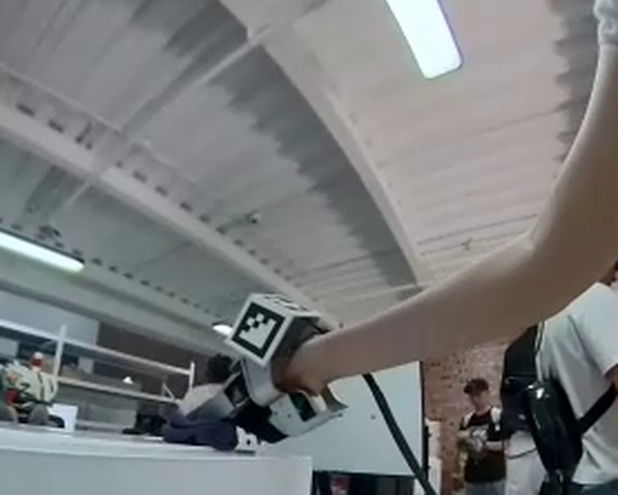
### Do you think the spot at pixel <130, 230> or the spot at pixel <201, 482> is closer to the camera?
The spot at pixel <201, 482>.

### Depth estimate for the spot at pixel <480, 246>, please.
12.3 feet.

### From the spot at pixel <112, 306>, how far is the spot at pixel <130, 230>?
4.5 feet.

